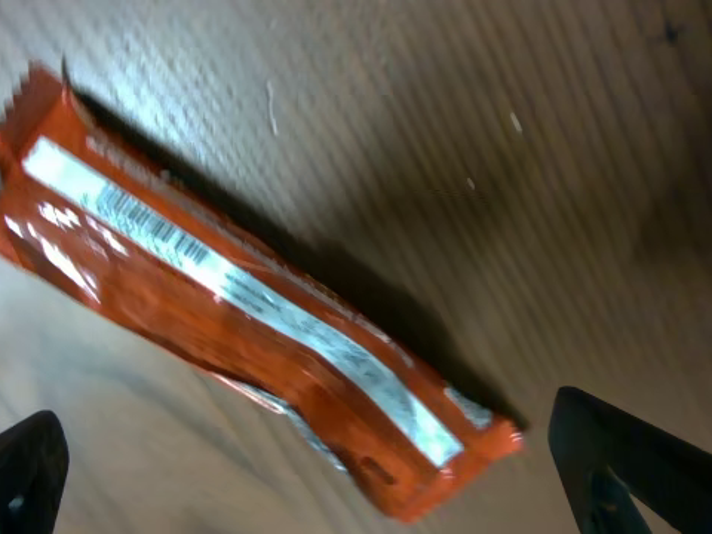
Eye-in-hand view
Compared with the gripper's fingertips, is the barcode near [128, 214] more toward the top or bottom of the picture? top
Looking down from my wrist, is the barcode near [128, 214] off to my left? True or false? true
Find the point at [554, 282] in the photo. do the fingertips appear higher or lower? lower
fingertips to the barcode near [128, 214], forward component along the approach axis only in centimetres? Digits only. 4.8
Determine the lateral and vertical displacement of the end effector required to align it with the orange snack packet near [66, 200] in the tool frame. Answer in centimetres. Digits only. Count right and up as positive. (-6.0, 3.4)
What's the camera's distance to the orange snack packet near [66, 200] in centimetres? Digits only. 12.6
